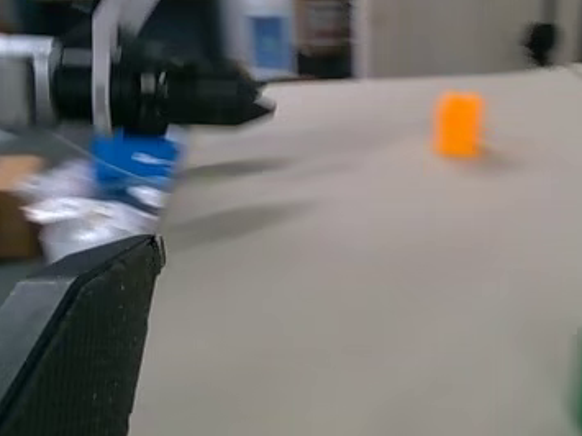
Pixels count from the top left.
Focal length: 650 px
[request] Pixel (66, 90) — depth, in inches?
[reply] 16.8
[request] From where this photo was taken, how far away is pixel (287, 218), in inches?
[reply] 16.0
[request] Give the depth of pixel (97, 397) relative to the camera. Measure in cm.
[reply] 7.9
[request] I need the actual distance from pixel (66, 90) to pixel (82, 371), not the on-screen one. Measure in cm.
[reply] 38.5
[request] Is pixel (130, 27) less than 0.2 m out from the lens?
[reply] no
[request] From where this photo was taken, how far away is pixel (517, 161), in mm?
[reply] 471
